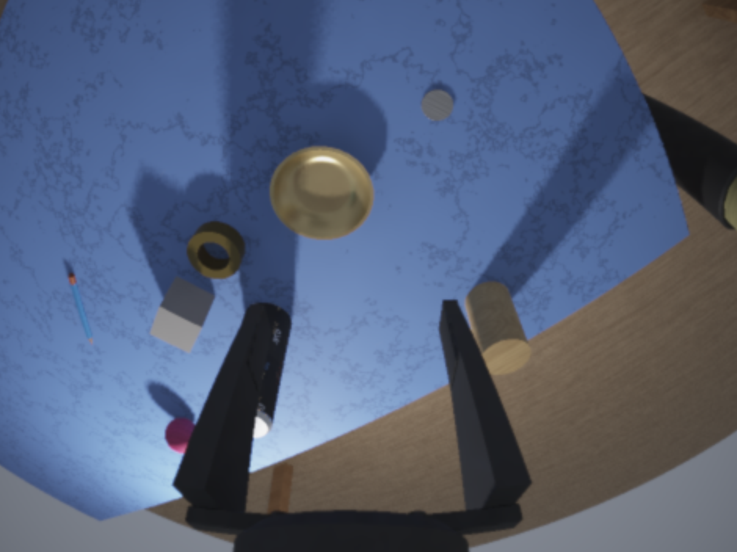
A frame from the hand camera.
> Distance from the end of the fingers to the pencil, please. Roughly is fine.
Roughly 42 centimeters.
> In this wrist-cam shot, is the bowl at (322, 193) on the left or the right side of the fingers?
It's left for the bowl.
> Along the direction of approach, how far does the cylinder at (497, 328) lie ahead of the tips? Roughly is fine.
Roughly 11 centimeters ahead of the tips.
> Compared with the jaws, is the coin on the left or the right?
Going by the photo, right.
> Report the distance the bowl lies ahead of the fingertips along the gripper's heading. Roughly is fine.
The bowl: 18 centimeters.
